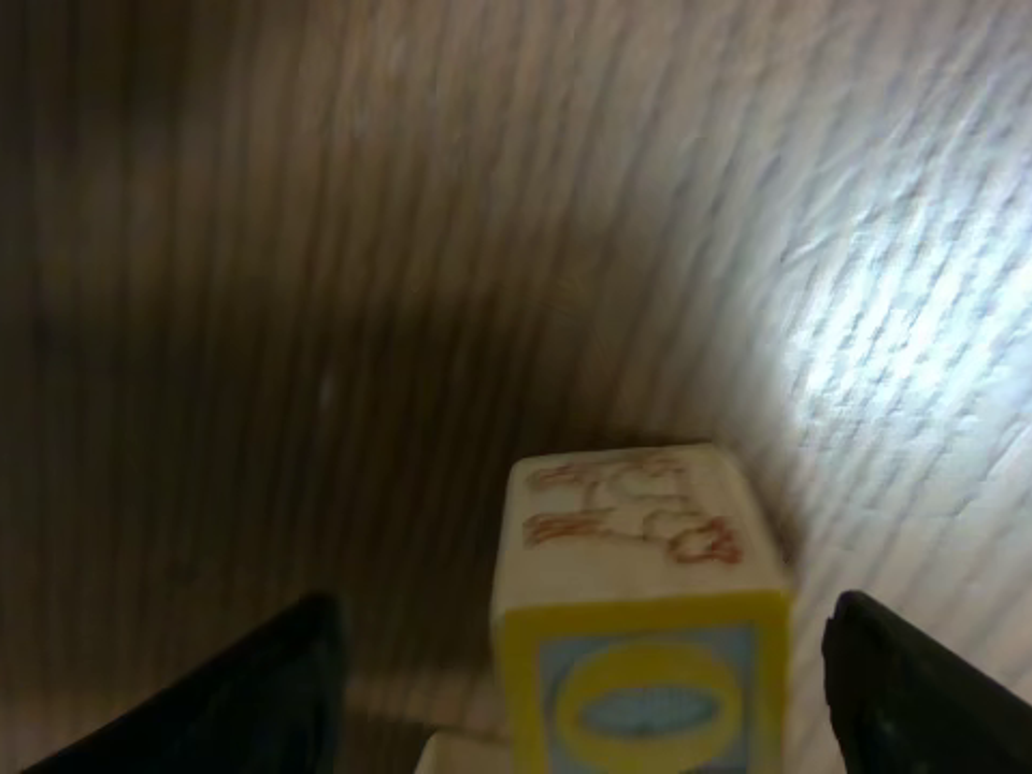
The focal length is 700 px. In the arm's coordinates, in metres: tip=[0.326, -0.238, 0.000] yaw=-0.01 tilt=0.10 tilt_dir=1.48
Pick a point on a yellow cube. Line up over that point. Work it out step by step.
Yellow cube: pixel (643, 581)
Spot straight below the gripper: (572, 634)
Error right in the image ~ 0.007 m
Error up in the image ~ 0.020 m
Image right, in the arm's axes = (cos(yaw), sin(yaw)) = (cos(-0.01), sin(-0.01)) = (1.000, -0.010)
Image up, in the arm's axes = (-sin(yaw), cos(yaw)) = (0.010, 1.000)
Move = error right * image right + error up * image up = 0.007 * (1.000, -0.010) + 0.020 * (0.010, 1.000) = (0.007, 0.020) m
Goal = tip + move = (0.326, -0.238) + (0.007, 0.020) = (0.333, -0.218) m
Length of the move = sqrt(0.007**2 + 0.020**2) = 0.021 m
Lined up before the move (within 0.02 m)? 0.021 >= 0.02, so no
